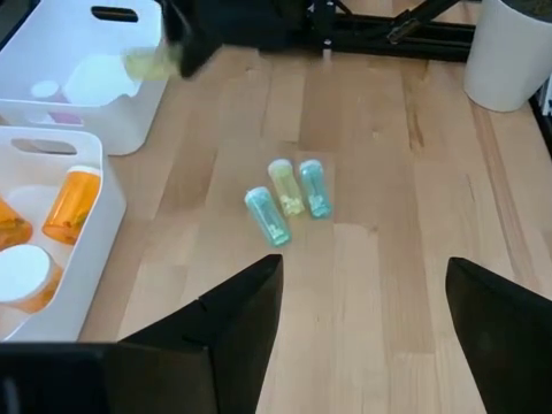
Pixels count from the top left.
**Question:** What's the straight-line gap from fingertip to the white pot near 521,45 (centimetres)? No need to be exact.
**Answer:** 44 centimetres

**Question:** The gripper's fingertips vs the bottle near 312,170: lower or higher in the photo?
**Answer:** Lower

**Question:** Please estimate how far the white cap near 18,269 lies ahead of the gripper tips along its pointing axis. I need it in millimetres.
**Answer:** 149 millimetres

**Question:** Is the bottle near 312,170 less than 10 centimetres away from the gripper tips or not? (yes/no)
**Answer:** No

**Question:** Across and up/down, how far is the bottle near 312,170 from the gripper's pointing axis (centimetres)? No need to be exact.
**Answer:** Left by 3 centimetres, down by 4 centimetres

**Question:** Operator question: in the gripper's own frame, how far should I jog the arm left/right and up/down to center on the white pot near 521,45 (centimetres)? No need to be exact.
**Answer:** Right by 21 centimetres, up by 9 centimetres

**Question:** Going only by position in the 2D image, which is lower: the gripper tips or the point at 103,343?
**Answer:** The point at 103,343

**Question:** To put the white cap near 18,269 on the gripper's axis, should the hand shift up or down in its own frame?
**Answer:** Down

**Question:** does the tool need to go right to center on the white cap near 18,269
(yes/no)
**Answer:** No

